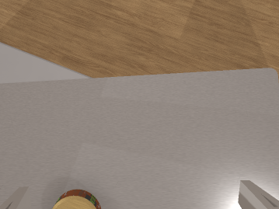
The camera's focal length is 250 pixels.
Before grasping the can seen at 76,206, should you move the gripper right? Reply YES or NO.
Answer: NO
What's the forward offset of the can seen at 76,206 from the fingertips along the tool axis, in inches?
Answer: 9.6 inches
